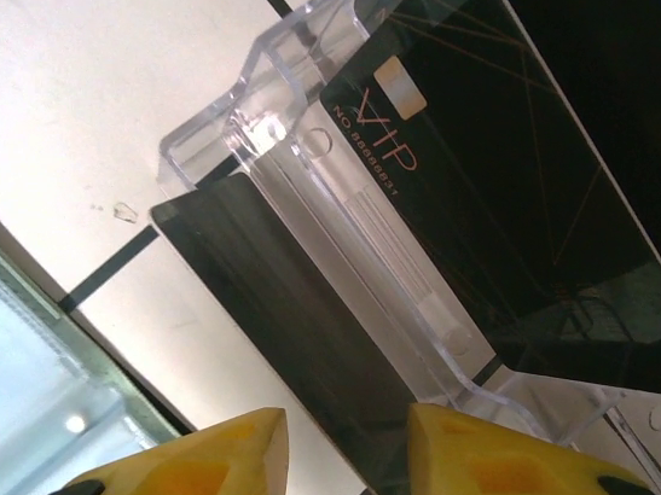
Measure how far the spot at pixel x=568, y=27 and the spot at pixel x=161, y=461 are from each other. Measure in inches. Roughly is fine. 3
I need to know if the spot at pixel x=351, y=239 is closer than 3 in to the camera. No.
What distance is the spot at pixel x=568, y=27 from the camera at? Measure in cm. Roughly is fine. 7
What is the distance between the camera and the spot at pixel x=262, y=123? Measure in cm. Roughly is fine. 13
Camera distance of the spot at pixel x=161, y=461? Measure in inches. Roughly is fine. 3
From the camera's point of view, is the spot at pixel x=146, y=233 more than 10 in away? No.
